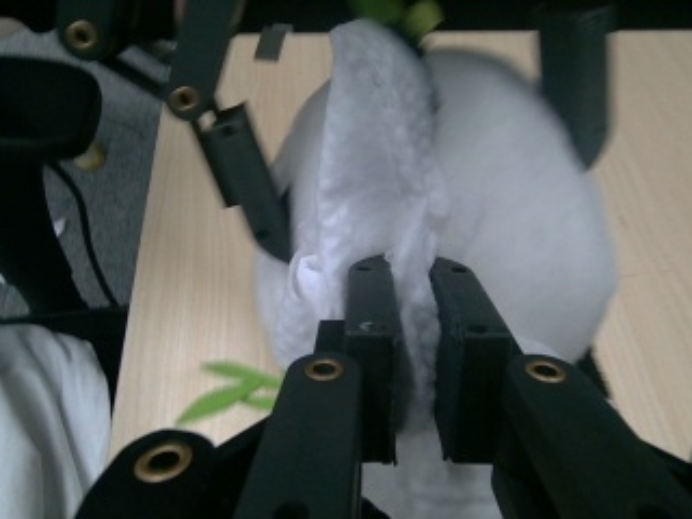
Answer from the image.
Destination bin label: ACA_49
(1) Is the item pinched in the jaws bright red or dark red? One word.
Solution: White
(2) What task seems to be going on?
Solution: The gripper seems to be wiping a rounded, soft-looking object with a cloth.
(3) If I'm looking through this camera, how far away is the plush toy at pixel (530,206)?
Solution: 10.3 cm
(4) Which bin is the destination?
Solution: The destination bin is ACA_49.
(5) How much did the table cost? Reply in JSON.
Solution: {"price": null, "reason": "can't tell from the photo"}
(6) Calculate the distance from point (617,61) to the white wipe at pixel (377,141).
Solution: 45.2 cm
